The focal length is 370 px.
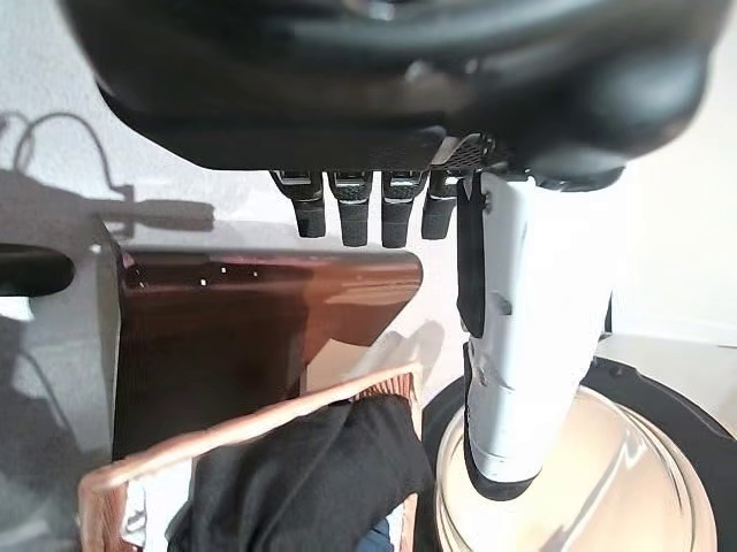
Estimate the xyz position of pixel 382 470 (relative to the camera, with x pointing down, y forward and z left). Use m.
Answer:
(0.146, 0.271, -0.004)

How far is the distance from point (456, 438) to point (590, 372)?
0.206 m

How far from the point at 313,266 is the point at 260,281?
0.046m

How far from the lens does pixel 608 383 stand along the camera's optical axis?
1.551 ft

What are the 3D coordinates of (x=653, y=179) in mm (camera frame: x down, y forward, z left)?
(-324, 1293, -971)

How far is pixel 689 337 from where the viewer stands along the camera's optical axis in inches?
51.60

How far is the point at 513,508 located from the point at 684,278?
130.4 cm

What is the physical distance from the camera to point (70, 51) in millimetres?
450

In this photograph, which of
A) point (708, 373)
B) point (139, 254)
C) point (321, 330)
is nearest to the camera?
point (139, 254)

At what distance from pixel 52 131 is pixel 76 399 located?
33.5cm

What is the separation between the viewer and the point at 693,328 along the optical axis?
1.296m

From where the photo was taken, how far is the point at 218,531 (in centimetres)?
19.7

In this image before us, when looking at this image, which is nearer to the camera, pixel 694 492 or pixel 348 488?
pixel 348 488

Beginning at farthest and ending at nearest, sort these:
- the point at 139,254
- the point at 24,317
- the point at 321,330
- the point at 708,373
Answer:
the point at 708,373 → the point at 24,317 → the point at 321,330 → the point at 139,254

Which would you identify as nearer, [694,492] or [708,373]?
[694,492]

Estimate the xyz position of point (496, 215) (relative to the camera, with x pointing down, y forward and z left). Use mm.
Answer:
(-10, 63, -21)

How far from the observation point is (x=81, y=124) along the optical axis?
460 mm

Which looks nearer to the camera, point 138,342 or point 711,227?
point 138,342

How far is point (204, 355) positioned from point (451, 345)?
70.4 cm

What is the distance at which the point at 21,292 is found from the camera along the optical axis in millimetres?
426

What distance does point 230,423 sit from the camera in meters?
0.218

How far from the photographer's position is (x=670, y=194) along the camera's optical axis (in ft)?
4.148

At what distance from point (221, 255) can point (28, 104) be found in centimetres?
38.7
